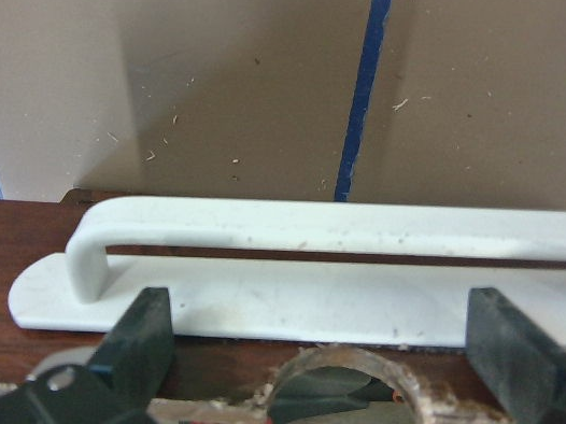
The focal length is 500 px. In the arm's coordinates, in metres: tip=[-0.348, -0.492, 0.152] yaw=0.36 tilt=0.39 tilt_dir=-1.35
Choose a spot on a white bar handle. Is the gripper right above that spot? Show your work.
White bar handle: pixel (336, 229)
Spot straight below the gripper: (318, 80)
Offset right in the image ≈ 0.006 m
Offset up in the image ≈ 0.024 m (as if seen from straight overhead; perspective puts the point's pixel below the landing spot)
Image right, in the arm's axes = (cos(yaw), sin(yaw)) = (cos(0.36), sin(0.36)) = (0.936, 0.352)
Image up, in the arm's axes = (-sin(yaw), cos(yaw)) = (-0.352, 0.936)
Move = offset right × image right + offset up × image up = 0.006 × (0.936, 0.352) + 0.024 × (-0.352, 0.936) = (-0.003, 0.025) m
New position = tip + move = (-0.348, -0.492) + (-0.003, 0.025) = (-0.351, -0.467) m
Distance to move = √((-0.003)² + 0.025²) = 0.025 m
Lined up (within 0.02 m)? 0.025 ≥ 0.02, so no
